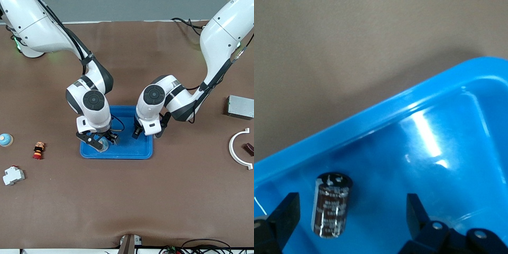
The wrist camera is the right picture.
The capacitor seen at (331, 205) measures 1.0 in across.
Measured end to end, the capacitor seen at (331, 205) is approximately 2.1 in.
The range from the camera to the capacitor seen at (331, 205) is 6.3 in.
